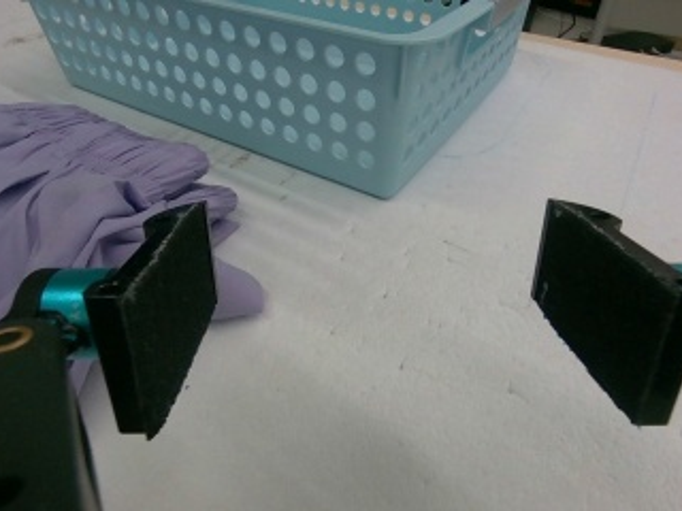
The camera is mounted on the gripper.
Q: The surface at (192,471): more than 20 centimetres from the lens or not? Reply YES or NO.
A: NO.
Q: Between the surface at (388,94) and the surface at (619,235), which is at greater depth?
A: surface at (388,94)
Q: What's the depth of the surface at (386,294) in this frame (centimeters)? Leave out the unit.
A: 18.9
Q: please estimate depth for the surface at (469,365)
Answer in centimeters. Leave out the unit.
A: 16.4
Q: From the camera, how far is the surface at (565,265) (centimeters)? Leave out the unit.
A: 9.7
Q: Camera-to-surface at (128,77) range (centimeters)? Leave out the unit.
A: 28.4
